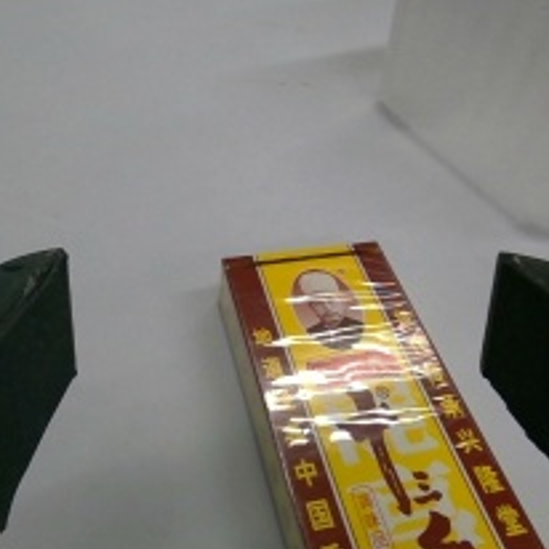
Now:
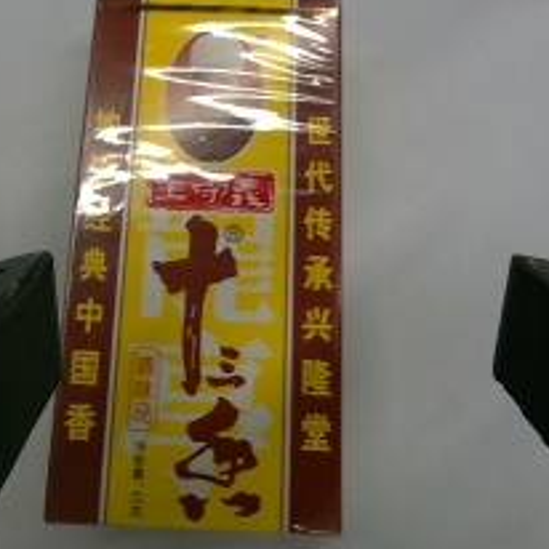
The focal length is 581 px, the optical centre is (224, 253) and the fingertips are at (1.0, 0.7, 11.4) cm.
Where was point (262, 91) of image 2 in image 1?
[357, 301]
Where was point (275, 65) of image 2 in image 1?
[358, 285]
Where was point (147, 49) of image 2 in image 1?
[270, 287]
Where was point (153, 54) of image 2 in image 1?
[275, 290]
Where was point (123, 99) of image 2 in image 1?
[268, 320]
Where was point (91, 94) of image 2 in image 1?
[243, 321]
